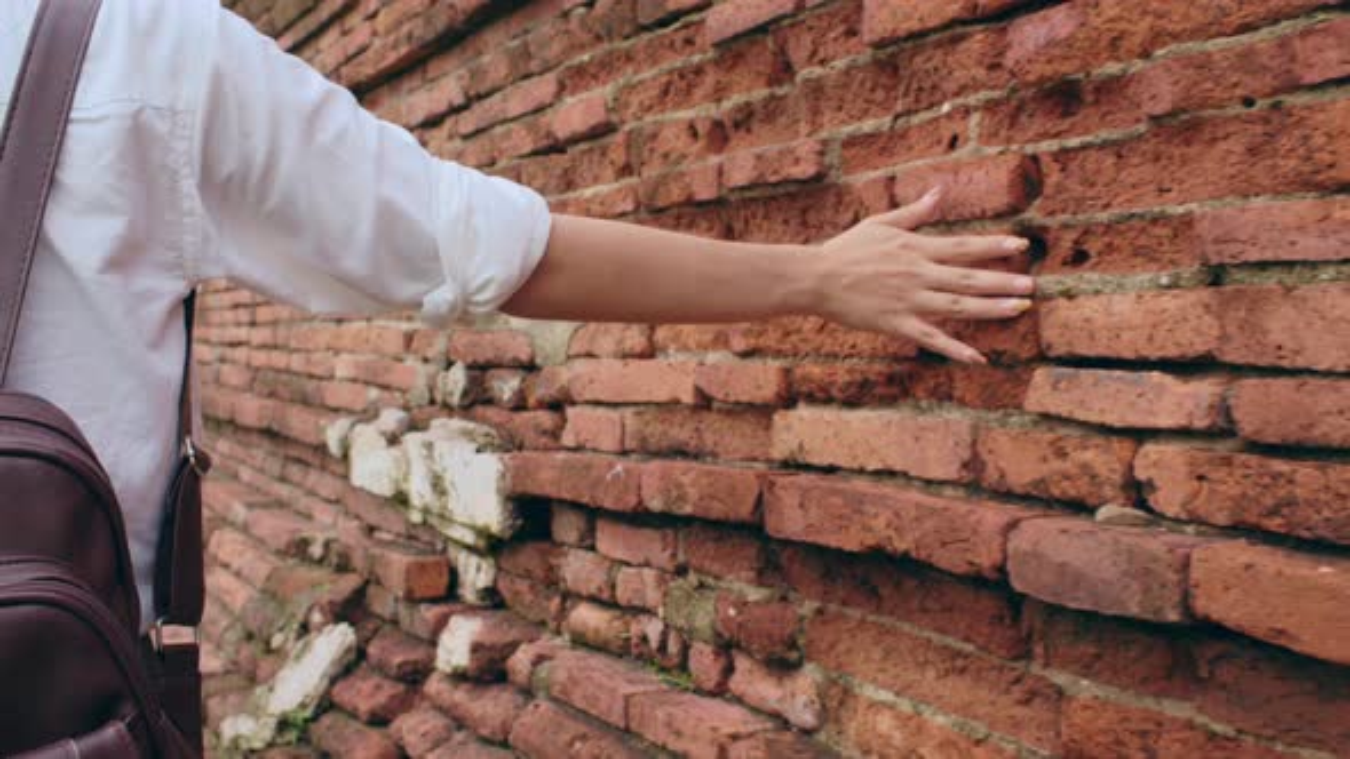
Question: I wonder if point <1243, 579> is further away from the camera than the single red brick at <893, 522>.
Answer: No

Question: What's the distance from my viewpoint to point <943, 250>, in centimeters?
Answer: 146.9

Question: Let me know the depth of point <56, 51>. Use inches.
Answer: 45.8

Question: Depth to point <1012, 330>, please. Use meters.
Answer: 1.459

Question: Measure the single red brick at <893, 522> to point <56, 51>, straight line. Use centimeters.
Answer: 69.1

